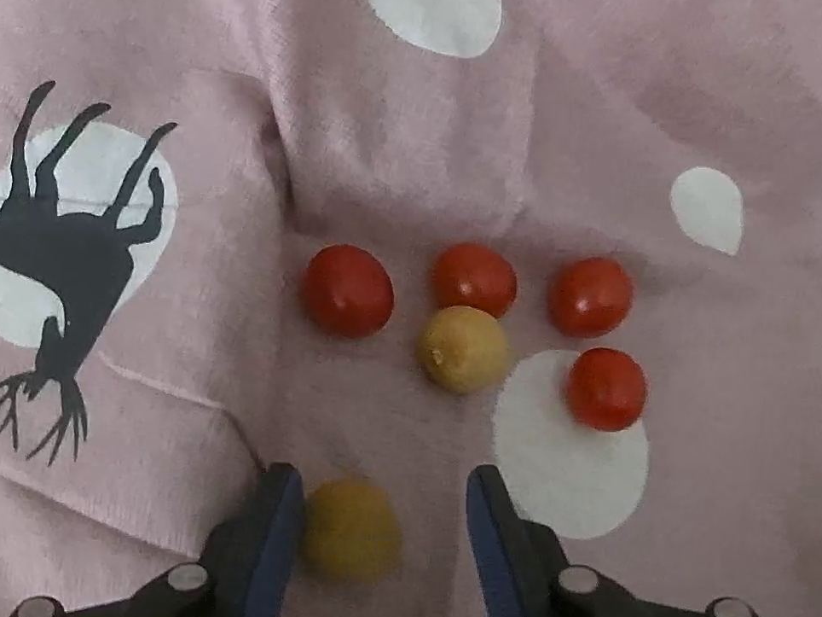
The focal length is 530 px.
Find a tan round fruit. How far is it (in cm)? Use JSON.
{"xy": [464, 349], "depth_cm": 15.5}
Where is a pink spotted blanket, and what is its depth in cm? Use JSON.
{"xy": [477, 114], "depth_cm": 17.5}
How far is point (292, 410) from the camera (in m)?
0.147
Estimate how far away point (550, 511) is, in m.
0.161
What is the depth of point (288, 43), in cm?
13.6
